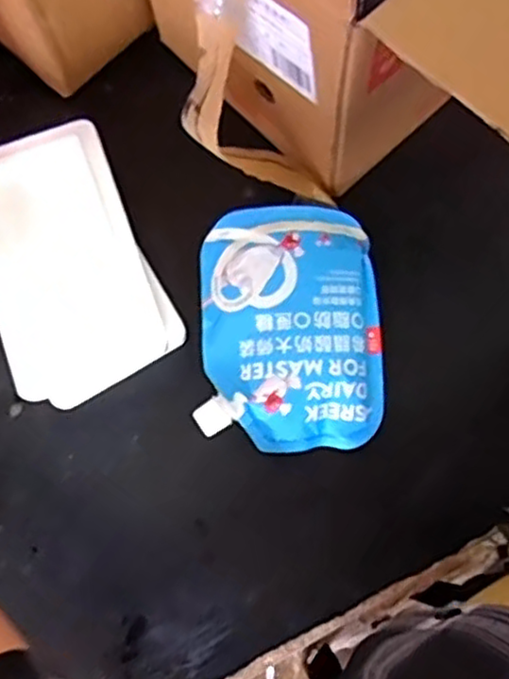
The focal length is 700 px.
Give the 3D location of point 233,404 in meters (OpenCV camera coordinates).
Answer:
(-0.016, 0.052, 0.560)

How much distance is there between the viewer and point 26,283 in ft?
1.90

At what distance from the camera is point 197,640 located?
544mm

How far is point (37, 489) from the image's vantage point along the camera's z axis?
22.69 inches

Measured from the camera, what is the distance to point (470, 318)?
0.60 metres

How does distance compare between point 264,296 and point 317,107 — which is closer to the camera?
point 317,107

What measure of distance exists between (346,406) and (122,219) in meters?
0.24

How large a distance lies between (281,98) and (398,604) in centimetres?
46.2

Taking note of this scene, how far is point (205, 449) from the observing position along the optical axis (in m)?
0.58

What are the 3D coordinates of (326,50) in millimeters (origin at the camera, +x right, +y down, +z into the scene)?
(47, -186, 449)

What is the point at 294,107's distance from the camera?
54.1 centimetres

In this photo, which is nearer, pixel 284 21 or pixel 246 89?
pixel 284 21

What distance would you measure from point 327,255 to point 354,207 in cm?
5.5

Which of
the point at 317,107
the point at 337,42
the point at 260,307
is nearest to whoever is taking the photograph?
the point at 337,42

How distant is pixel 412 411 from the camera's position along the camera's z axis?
0.60 metres

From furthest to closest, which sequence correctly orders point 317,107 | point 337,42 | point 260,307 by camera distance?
point 260,307, point 317,107, point 337,42

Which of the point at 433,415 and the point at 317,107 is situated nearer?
the point at 317,107

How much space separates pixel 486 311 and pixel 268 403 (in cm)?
20.8

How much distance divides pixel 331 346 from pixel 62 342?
22.0 cm

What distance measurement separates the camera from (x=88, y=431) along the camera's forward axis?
1.916 feet

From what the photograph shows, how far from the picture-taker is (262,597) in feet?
1.80

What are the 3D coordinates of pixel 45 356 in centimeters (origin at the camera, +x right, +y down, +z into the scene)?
(-16.9, 1.4, 57.7)

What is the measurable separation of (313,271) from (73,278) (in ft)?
0.65
